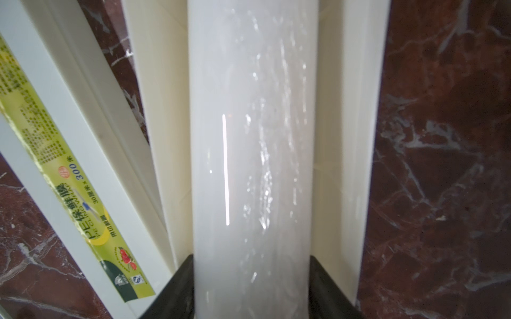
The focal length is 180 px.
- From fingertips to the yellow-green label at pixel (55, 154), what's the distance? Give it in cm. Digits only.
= 13.9
